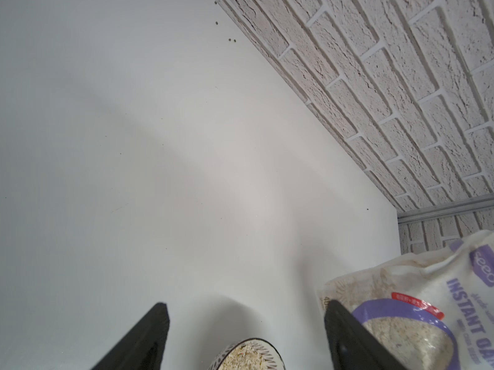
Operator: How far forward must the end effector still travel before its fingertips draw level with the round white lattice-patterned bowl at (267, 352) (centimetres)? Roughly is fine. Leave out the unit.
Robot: 8
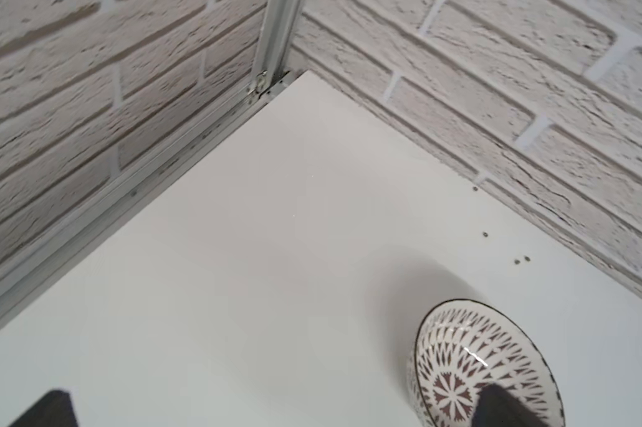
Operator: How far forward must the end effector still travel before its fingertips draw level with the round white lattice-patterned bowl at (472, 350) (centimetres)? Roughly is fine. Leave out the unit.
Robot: 18
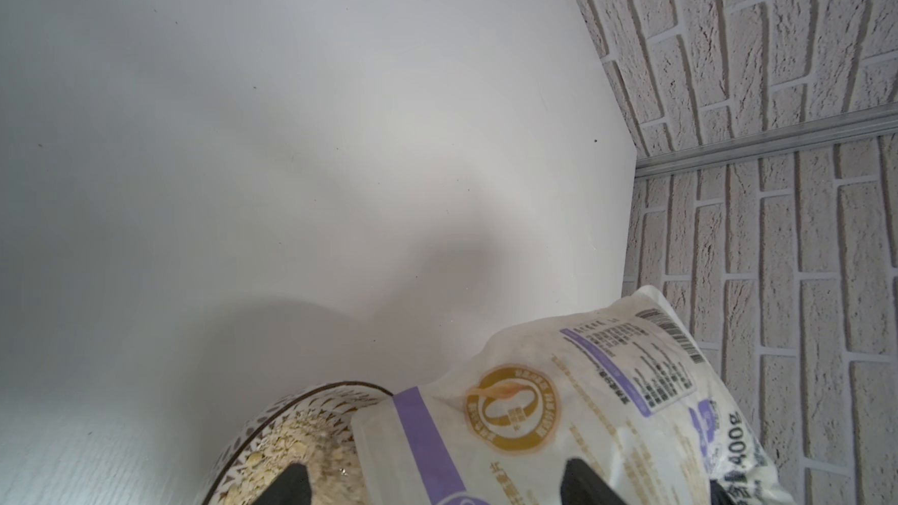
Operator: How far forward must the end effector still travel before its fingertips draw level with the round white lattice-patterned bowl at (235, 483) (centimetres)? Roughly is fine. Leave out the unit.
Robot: 2
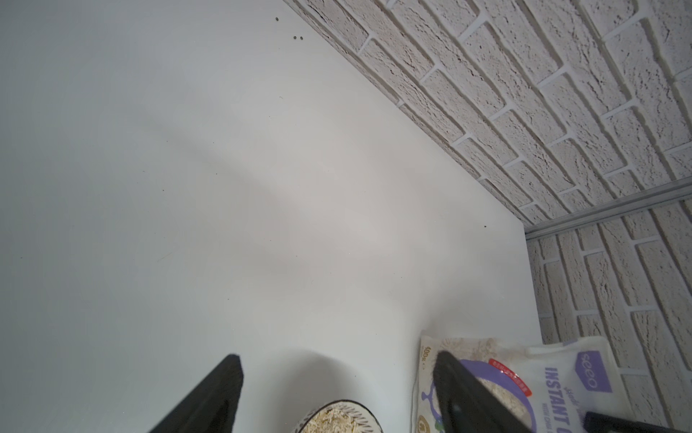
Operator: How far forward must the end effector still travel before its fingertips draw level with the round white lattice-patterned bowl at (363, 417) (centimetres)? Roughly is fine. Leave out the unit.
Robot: 7
